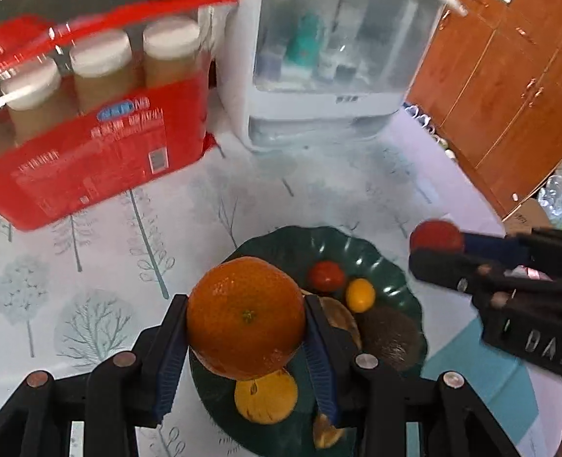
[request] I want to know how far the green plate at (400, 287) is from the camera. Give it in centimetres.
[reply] 31.0 cm
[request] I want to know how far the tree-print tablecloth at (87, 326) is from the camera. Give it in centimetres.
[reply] 24.8 cm
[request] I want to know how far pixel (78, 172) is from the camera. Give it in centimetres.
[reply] 25.4 cm
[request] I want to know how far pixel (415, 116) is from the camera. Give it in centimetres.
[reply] 168.0 cm
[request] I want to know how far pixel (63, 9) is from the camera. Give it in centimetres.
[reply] 24.8 cm
